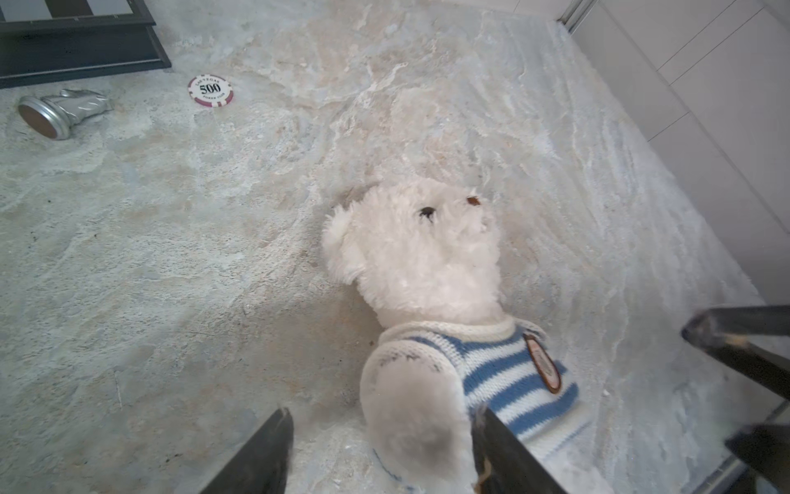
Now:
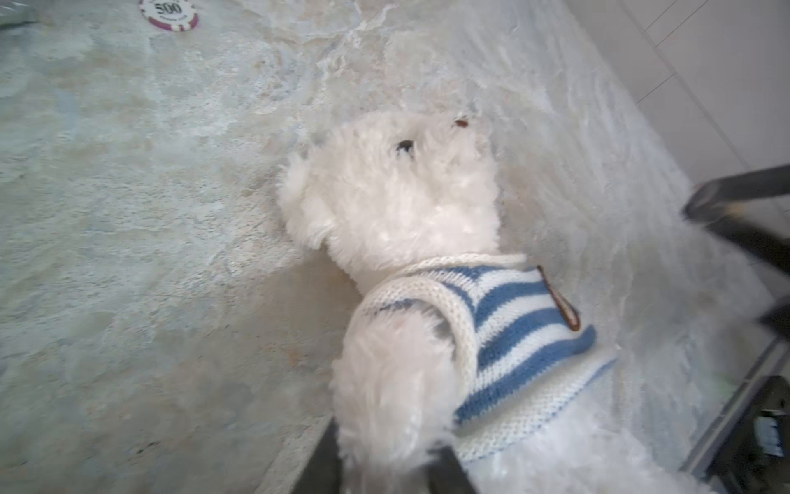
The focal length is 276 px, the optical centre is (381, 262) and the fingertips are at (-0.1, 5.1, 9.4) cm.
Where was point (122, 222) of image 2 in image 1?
[165, 271]
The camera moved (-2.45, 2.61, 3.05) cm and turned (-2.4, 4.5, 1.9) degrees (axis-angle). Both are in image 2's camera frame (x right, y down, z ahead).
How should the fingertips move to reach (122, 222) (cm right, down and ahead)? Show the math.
Same point in image 1: (165, 271)
Lens distortion: small, but non-square pixels can throw off triangulation
Depth ≈ 16.7 cm
Right of the camera = (x - centre x) × depth / focal length = (122 - 381) × 16.7 / 276 = -15.7 cm
Down from the camera = (y - centre y) × depth / focal length = (222 - 262) × 16.7 / 276 = -2.4 cm
From the fingertips = (right, down, depth) - fingertips = (-15.7, -2.4, 16.7) - (-0.1, 5.1, 9.4) = (-15.6, -7.5, 7.3) cm
Between the fingers? no
